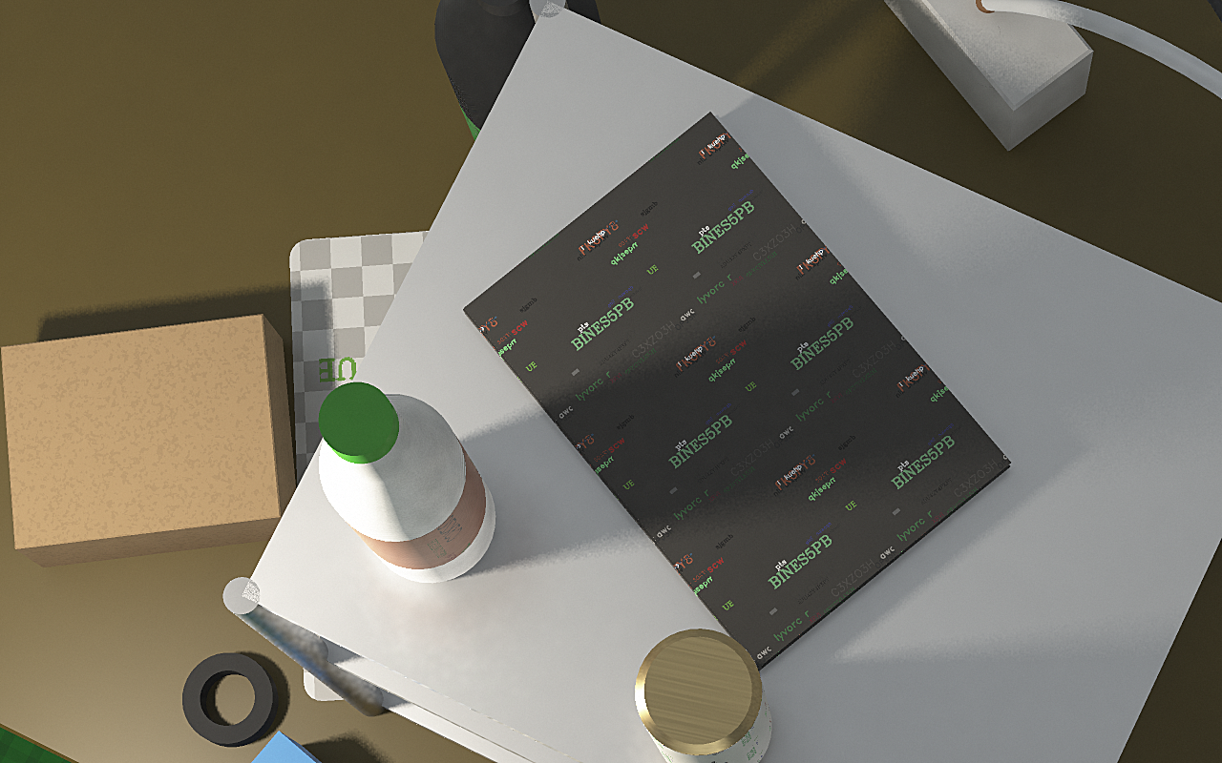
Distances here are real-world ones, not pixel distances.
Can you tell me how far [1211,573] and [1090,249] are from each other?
430 millimetres

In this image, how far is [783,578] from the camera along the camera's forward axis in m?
1.549

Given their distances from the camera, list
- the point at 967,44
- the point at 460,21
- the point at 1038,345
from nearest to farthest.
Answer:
the point at 1038,345 → the point at 460,21 → the point at 967,44

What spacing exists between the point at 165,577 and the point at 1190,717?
599 mm

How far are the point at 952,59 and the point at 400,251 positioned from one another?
1.133 feet

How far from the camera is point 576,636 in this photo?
156.2cm

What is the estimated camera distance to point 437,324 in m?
1.598

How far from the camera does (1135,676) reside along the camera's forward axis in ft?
5.047

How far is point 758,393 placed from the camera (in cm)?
156.8

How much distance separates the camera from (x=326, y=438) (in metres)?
1.353

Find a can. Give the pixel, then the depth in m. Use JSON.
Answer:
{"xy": [704, 699], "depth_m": 1.417}

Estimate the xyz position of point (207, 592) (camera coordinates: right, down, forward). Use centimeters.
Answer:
(-23.6, 12.4, 200.0)

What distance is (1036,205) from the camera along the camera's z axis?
2.010m

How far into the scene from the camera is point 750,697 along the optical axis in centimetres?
141.5

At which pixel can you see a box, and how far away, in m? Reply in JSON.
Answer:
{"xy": [148, 441], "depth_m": 1.952}

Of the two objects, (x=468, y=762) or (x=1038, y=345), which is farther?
(x=468, y=762)

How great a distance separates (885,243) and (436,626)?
274 mm

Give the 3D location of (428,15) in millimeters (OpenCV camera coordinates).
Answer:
(-111, -221, 2065)

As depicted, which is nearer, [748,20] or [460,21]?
[460,21]
